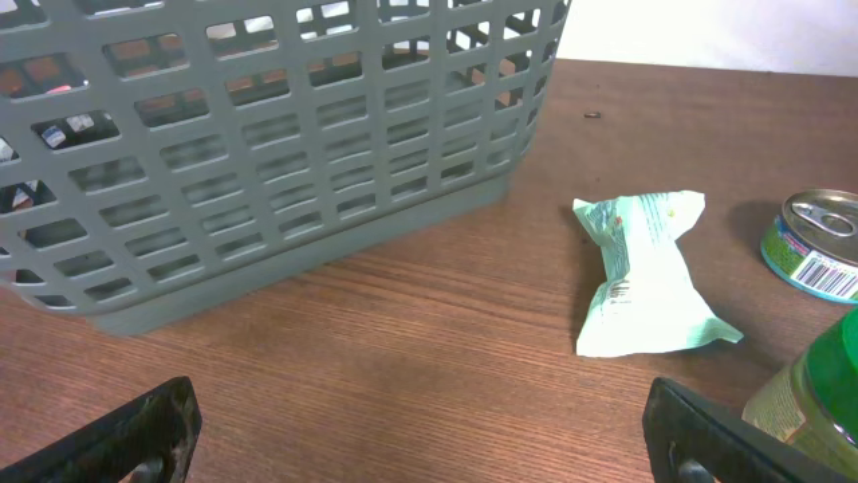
<question>With respect to the TCP, which is closer, the pale green packet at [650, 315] or the small round tin can?</question>
<answer>the pale green packet</answer>
<question>Tell me the sideways offset of the basket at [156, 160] relative to the end effector. Measure in metres.</question>
<answer>left by 0.122m</answer>
<question>How far are the pincers' tips from the green-lidded jar, in metres?</question>
<answer>0.175m</answer>
<question>From this vantage point, how far off is the basket, in metres?</question>
<answer>0.194m</answer>
<question>image from the wrist: is it up or down to get on the basket</question>
<answer>up</answer>
